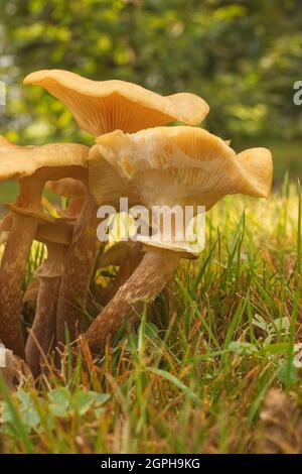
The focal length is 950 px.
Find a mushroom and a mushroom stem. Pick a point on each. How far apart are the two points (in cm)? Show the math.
Mushroom: at (97, 122), depth ≈ 44.1 cm
Mushroom stem: at (78, 271), depth ≈ 44.8 cm
Gap across the image ≈ 7.0 cm
Depth gap = 44.8 − 44.1 = 0.7 cm
Total distance = √(gap across the image² + depth gap²) = √(7.0² + 0.7²) = 7.0 cm
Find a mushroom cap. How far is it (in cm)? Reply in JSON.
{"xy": [174, 168], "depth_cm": 40.8}
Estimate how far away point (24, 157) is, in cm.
40.0
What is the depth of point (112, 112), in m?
0.43
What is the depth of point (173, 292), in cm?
46.5
